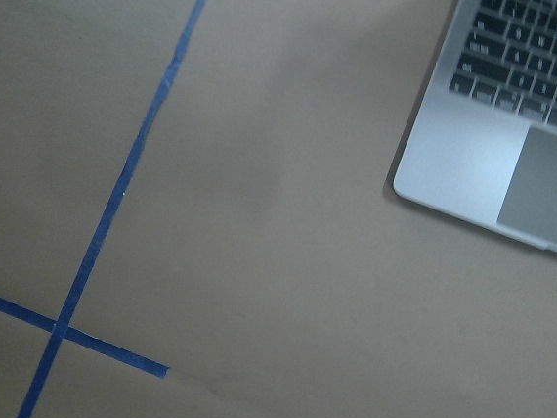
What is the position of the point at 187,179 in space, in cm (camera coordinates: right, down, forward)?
(-7.3, -2.4, 36.8)

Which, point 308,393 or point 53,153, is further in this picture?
point 53,153

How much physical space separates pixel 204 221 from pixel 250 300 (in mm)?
72

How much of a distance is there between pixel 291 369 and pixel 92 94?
0.901 ft

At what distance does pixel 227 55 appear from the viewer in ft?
1.25

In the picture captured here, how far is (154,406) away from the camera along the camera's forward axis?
1.141 ft

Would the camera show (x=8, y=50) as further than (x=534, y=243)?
Yes

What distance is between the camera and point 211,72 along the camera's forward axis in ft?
1.24

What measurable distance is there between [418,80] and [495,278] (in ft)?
0.55

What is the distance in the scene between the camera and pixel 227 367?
34.9 cm

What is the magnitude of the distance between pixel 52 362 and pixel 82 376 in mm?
27

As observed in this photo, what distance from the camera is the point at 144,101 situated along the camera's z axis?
378 mm

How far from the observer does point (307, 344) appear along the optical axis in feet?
1.14

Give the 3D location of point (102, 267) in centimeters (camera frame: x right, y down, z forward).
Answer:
(-14.0, 4.7, 36.3)

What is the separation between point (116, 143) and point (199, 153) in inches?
2.70

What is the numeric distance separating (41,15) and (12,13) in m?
0.03

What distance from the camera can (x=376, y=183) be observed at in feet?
1.19

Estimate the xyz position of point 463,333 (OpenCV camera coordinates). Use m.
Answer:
(0.142, 0.095, 0.344)

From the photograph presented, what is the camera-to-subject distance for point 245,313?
353 millimetres

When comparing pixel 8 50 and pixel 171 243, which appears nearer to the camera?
pixel 171 243

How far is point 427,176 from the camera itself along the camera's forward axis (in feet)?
1.17
